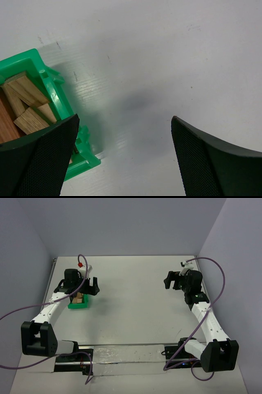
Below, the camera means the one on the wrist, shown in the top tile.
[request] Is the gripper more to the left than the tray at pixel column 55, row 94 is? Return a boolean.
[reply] false
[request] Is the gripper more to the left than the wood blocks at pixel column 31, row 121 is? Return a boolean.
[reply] false
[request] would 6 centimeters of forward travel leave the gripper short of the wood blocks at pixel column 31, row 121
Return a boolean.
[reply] false
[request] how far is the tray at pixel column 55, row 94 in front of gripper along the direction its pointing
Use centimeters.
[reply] 4.9 centimeters
